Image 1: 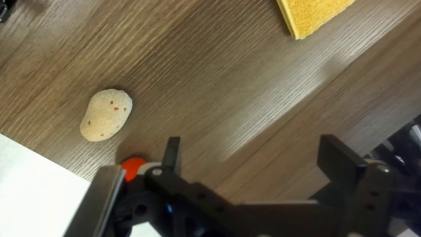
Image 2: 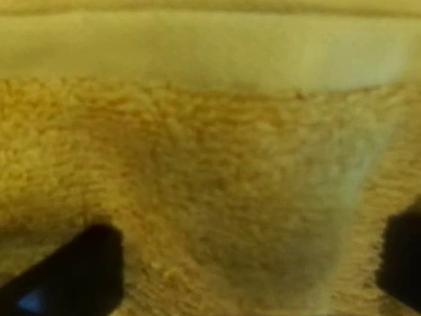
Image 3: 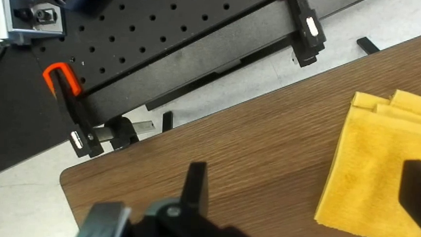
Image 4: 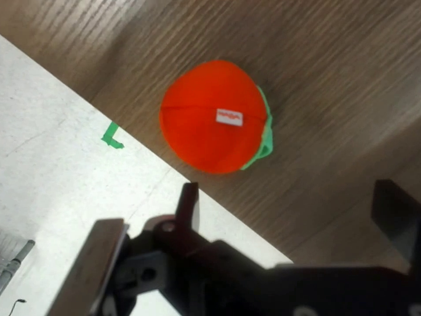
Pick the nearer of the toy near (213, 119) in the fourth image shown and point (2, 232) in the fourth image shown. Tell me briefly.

Pretty sure it's the toy near (213, 119) in the fourth image shown.

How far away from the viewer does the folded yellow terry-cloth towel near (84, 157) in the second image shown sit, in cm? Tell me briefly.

Its depth is about 12.5 centimeters.

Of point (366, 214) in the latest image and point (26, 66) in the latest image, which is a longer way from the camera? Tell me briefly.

Point (26, 66) in the latest image, by depth.

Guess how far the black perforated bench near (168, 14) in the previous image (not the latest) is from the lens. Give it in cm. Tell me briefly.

Maybe 40.1 centimeters.

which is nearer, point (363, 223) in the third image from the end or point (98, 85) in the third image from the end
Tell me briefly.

Point (98, 85) in the third image from the end, by the look of it.

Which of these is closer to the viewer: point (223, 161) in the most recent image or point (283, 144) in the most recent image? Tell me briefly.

Point (223, 161) in the most recent image is nearer the lens.

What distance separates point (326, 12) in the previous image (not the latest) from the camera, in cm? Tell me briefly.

Close to 38.0 centimeters.

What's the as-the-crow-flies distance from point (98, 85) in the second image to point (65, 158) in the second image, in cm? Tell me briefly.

2.0 centimeters

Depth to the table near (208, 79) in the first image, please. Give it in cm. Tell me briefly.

The depth is 28.4 centimeters.

